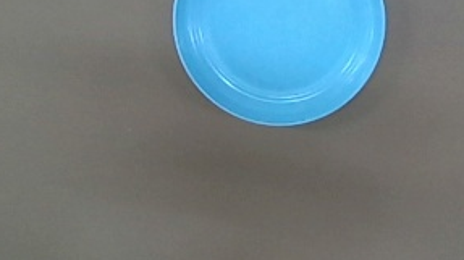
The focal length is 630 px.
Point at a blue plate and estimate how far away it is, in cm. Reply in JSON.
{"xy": [277, 20], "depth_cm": 60.0}
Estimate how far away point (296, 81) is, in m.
0.61
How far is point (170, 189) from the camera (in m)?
0.64
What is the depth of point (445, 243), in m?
0.65
